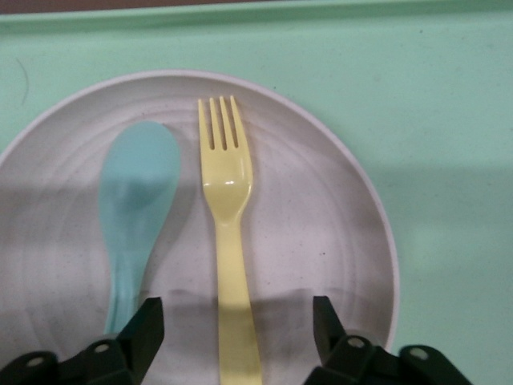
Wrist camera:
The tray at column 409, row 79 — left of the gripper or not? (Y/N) N
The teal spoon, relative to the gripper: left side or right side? left
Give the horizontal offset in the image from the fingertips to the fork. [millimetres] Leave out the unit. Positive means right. -4
